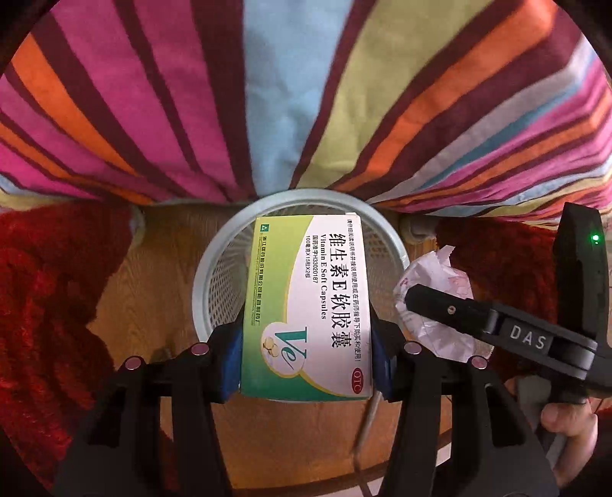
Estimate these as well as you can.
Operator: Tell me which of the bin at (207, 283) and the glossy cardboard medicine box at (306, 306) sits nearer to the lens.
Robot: The glossy cardboard medicine box.
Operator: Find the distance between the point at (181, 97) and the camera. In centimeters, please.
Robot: 7.0 cm.
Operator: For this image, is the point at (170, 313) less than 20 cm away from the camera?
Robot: Nope.
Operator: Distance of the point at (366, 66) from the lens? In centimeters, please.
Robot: 6.4 cm.
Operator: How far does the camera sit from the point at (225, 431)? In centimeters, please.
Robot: 45.1 cm.
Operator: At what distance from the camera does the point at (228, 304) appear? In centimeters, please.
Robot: 30.2 cm.
